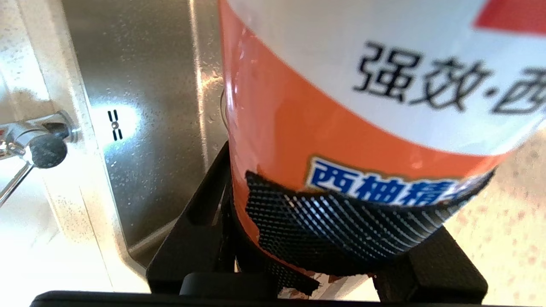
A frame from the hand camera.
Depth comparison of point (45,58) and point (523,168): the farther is point (45,58).
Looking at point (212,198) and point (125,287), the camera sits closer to point (212,198).
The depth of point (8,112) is 37.8 cm.
